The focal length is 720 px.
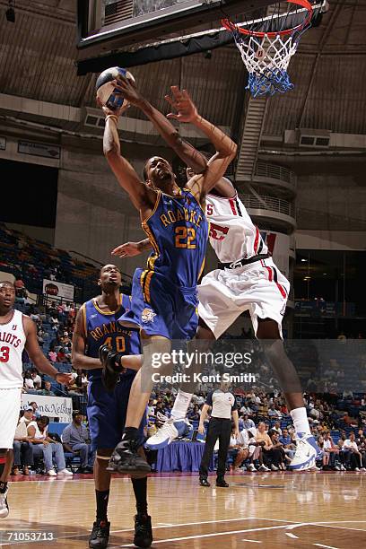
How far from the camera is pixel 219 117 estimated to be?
81.8 feet

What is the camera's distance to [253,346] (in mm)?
5441

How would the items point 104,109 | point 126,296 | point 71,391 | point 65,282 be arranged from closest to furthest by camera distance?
1. point 104,109
2. point 126,296
3. point 71,391
4. point 65,282

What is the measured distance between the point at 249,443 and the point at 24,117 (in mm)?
15686

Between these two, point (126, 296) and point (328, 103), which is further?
point (328, 103)

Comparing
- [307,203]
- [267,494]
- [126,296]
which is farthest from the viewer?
[307,203]

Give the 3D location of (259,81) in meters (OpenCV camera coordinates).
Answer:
(0.99, -2.50, 9.36)

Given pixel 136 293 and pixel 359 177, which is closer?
pixel 136 293

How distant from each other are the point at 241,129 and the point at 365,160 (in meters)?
5.37

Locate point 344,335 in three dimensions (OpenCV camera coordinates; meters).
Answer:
(5.93, 2.23, 26.69)

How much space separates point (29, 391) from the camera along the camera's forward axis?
13.6 meters

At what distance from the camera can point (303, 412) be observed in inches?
211

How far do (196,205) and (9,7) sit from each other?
18.6 metres

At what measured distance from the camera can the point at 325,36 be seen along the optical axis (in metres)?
23.8

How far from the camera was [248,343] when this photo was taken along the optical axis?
18.1ft

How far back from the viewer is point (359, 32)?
23.6 m

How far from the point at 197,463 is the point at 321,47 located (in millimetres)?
15494

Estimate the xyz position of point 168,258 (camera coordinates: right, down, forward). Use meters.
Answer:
(-0.10, -0.11, 4.97)

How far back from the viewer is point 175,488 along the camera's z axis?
1066 cm

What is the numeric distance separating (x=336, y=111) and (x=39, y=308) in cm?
1282

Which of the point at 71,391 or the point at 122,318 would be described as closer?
the point at 122,318

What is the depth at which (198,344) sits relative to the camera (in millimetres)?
5133

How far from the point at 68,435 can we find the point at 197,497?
3.98 metres
